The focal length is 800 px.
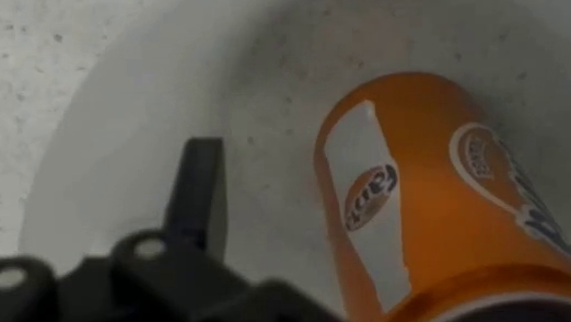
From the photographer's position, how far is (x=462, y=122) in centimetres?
21.8

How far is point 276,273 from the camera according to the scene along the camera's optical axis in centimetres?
28.3

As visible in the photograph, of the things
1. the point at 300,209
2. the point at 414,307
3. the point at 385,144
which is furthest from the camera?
the point at 300,209

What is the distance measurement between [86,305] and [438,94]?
0.146m

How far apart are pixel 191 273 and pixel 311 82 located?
146 millimetres

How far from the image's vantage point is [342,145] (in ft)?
0.748

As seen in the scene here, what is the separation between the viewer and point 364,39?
0.797ft

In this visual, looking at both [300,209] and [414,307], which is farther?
[300,209]

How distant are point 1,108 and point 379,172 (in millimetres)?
119

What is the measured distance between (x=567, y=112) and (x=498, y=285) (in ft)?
0.389

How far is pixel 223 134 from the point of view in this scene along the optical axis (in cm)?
25.6

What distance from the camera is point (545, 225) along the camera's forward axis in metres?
0.187

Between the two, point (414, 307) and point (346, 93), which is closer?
point (414, 307)

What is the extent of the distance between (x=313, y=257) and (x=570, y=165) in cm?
9.4

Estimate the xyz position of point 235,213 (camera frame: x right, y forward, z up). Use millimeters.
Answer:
(-17, 271, -17)

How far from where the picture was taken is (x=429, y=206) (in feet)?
0.609

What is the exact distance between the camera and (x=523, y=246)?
172mm

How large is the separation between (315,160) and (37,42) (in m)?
0.092

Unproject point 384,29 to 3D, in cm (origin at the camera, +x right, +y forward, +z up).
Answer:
(3.0, 24.2, 4.0)

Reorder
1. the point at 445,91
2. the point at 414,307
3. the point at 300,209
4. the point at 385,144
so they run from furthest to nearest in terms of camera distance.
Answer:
the point at 300,209, the point at 445,91, the point at 385,144, the point at 414,307

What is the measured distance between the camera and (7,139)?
251 mm

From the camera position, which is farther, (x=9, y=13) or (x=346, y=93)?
(x=346, y=93)

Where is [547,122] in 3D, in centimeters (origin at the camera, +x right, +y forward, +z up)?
(8.7, 26.4, 1.3)
